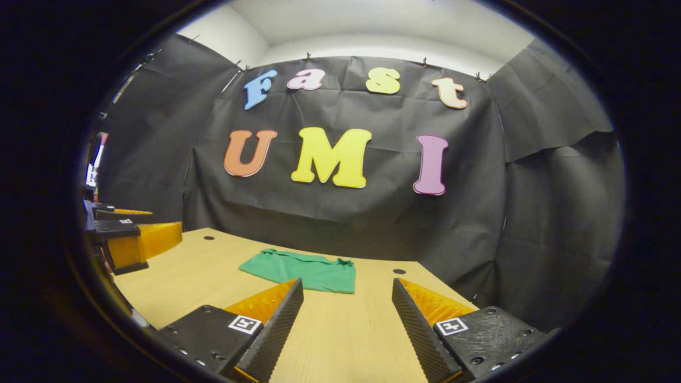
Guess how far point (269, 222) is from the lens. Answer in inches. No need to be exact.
33 inches from the camera.

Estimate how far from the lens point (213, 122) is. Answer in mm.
898 millimetres, roughly.

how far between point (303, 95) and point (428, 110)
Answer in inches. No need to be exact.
Close to 28 inches.

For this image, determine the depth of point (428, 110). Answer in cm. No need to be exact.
Roughly 83 centimetres.

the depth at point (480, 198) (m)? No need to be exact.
The depth is 0.72 metres.

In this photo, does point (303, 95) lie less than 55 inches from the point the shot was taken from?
Yes

